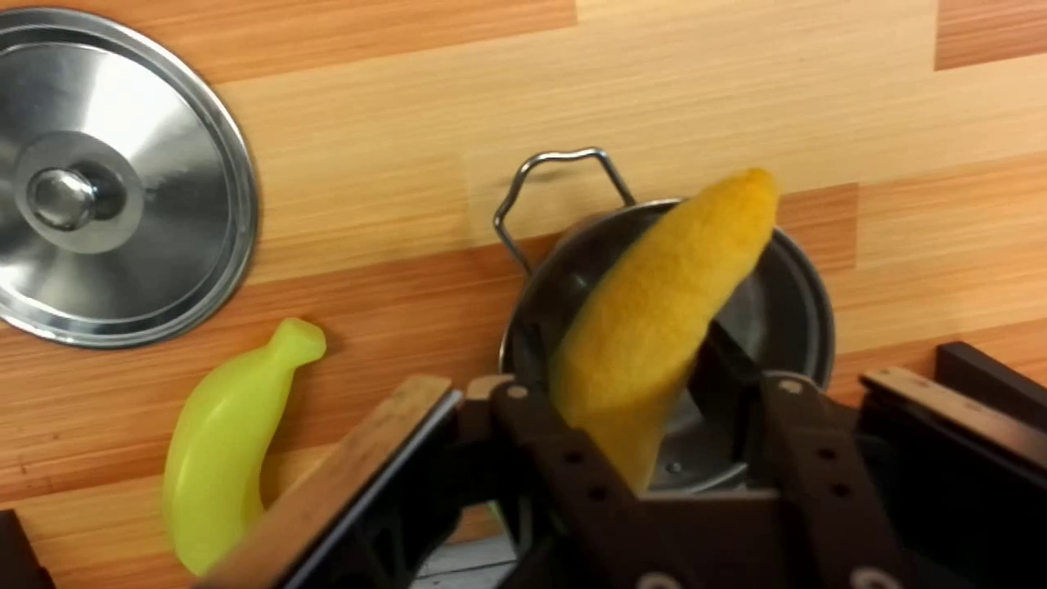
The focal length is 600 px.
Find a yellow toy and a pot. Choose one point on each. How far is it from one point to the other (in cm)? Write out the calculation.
Yellow toy: pixel (238, 399), depth ≈ 18.7 cm
Pot: pixel (775, 313), depth ≈ 19.5 cm
Difference across the image ≈ 17.3 cm
Depth difference = 19.5 - 18.7 = 0.8 cm
Straight-line distance = √(difference across the image² + depth difference²) = √(17.3² + 0.8²) = 17.3 cm
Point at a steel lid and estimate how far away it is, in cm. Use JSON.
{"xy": [128, 195], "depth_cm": 18.2}
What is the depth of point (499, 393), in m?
0.128
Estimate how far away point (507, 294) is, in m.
0.206
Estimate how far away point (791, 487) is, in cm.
9.5
